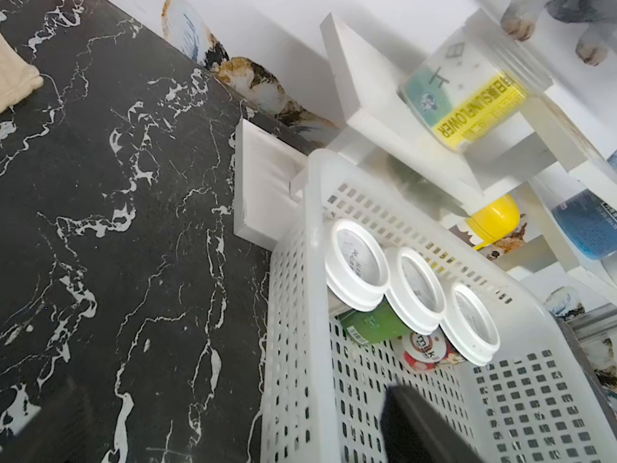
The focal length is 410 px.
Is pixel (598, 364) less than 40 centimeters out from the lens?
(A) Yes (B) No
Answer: B
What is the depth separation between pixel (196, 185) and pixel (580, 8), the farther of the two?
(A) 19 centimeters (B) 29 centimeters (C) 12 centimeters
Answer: C
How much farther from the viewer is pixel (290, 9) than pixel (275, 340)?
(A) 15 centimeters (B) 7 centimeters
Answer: A
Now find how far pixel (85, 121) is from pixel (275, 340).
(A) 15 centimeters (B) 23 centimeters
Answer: B
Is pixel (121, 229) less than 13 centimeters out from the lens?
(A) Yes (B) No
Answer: B
